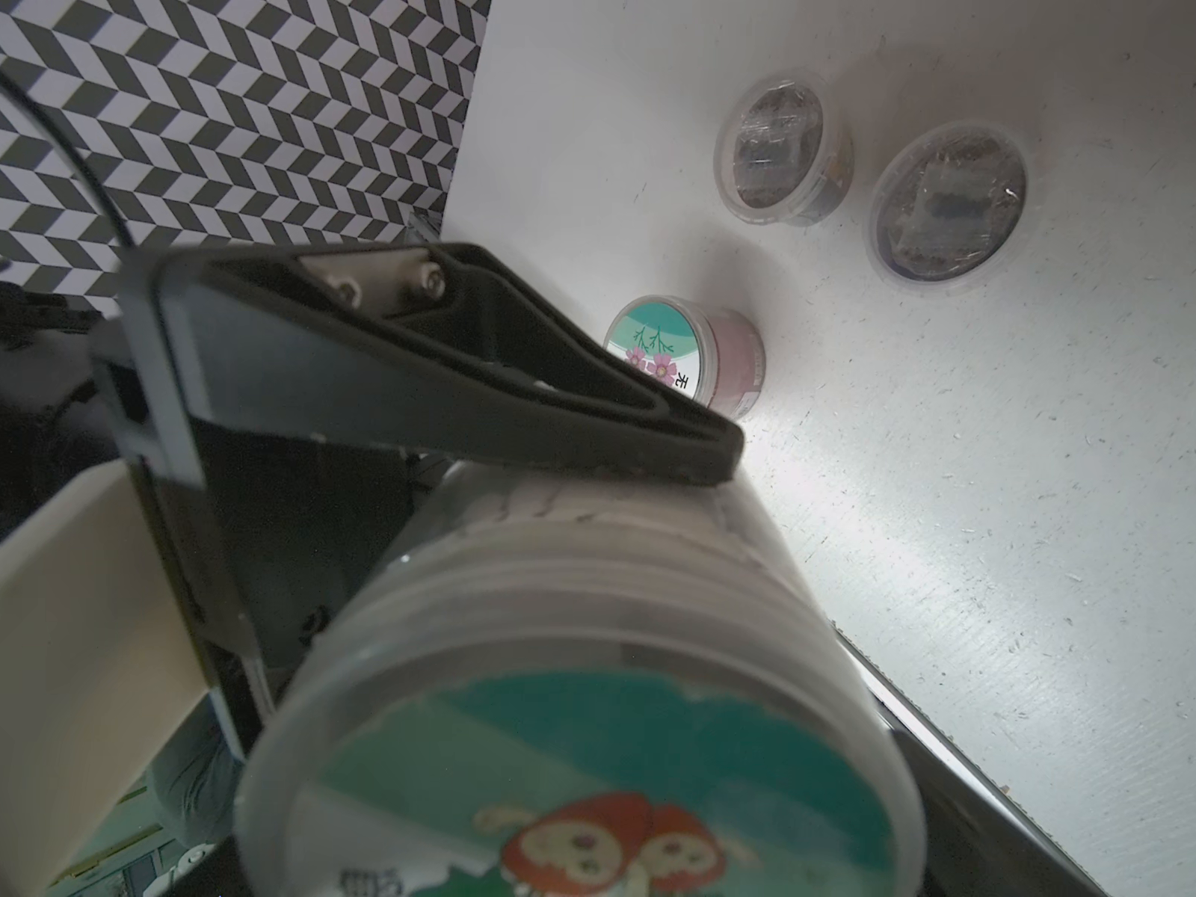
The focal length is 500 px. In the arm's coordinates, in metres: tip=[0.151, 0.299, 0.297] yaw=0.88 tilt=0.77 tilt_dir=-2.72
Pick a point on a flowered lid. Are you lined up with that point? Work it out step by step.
Flowered lid: pixel (650, 338)
Where the gripper would land, going straight down: (898, 506)
Offset right in the image ≈ -0.122 m
Offset up in the image ≈ 0.094 m
Image right, in the arm's axes = (cos(yaw), sin(yaw)) = (cos(0.88), sin(0.88)) = (0.637, 0.771)
Image up, in the arm's axes = (-sin(yaw), cos(yaw)) = (-0.771, 0.637)
Move = offset right × image right + offset up × image up = -0.122 × (0.637, 0.771) + 0.094 × (-0.771, 0.637) = (-0.150, -0.034) m
New position = tip + move = (0.151, 0.299) + (-0.150, -0.034) = (0.001, 0.265) m
Distance to move = √((-0.150)² + (-0.034)²) = 0.154 m
Lined up (within 0.02 m)? 0.154 ≥ 0.02, so no
